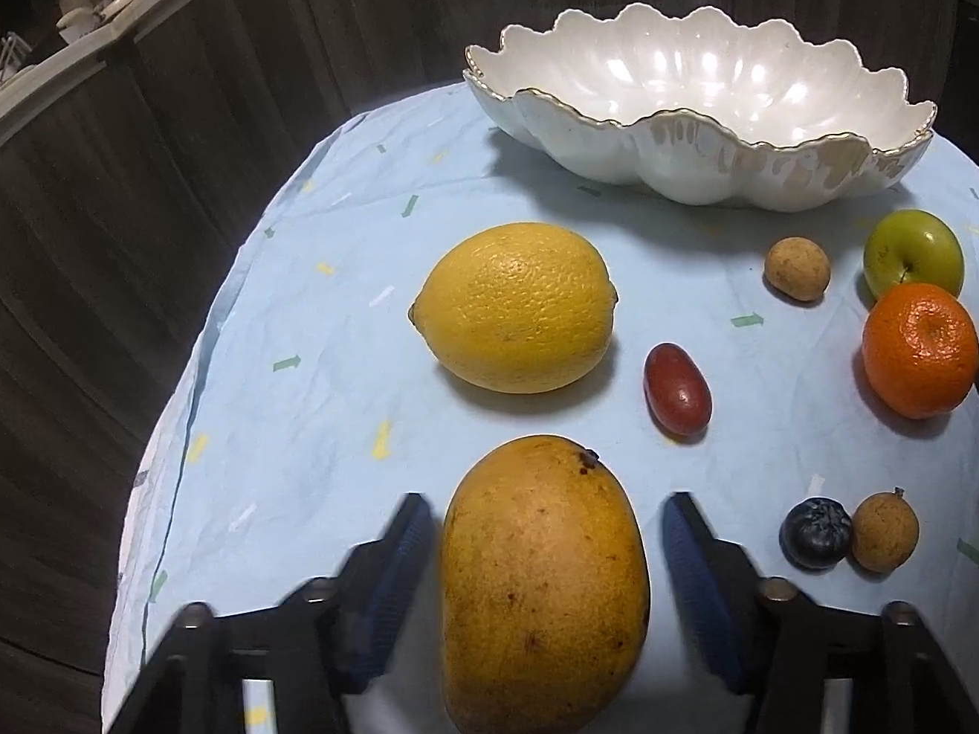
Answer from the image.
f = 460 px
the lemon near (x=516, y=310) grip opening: 5.7 cm
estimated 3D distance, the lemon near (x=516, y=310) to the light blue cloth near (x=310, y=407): 9.6 cm
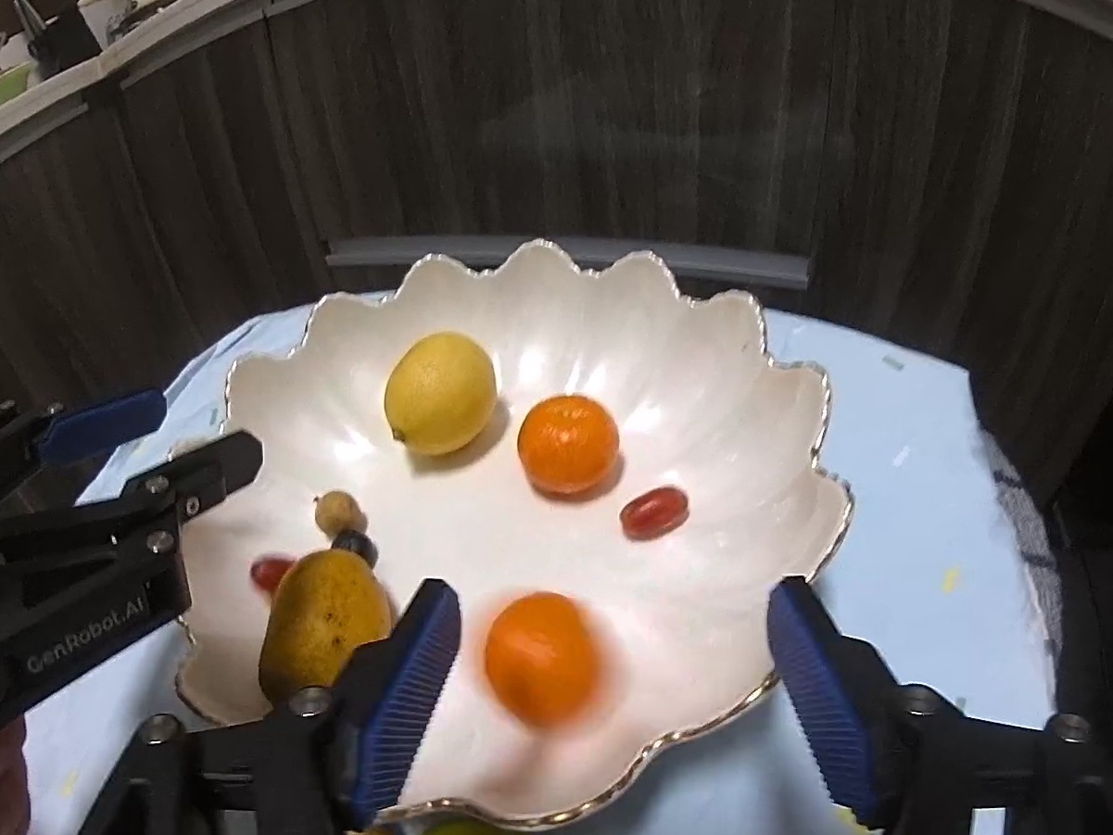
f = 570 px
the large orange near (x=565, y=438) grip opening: 4.4 cm
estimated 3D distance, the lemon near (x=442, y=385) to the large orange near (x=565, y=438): 6.3 cm
